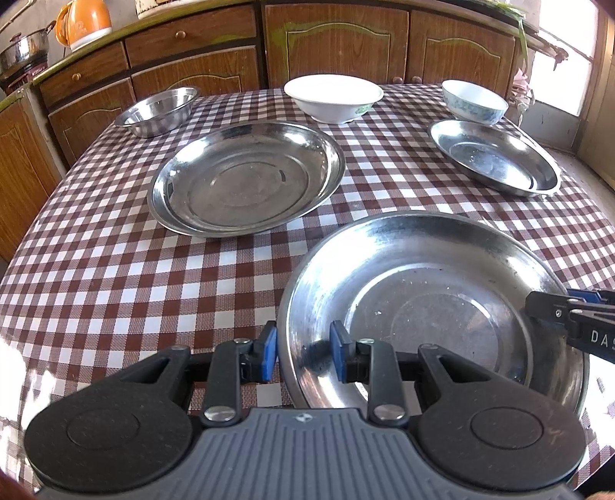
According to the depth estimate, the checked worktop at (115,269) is 24.0 centimetres from the camera.
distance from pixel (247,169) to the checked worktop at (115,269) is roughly 19.2 centimetres
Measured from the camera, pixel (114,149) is 41.7 centimetres away.
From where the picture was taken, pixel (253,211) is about 28.1 centimetres away.
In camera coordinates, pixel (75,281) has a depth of 22.7 centimetres.
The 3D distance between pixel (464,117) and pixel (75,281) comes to 61.0 centimetres.
